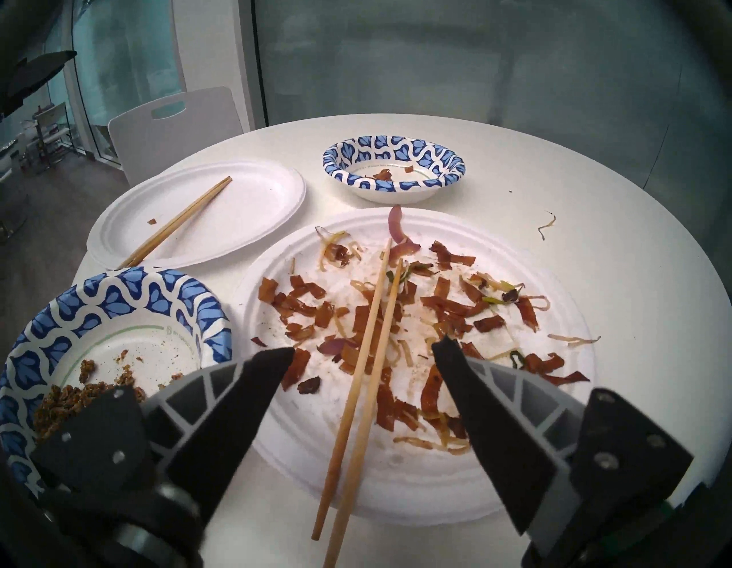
How far is the food-strewn white plate at pixel (435, 482) from where the picture was taken? No need to be exact.
Answer: 116 mm
Need the farther of the cleaner white plate at pixel (261, 206) and the round table at pixel (594, 179) from the camera.
Answer: the round table
How far does the point at (542, 72) lie from the point of view of this shot? No need to be exact.
Answer: 597 mm
I need to know: is the point at (321, 294) over 490 mm from the camera? Return a boolean.
Answer: false
What is the depth value of the point at (313, 97)? No need to be exact.
Answer: 987 mm
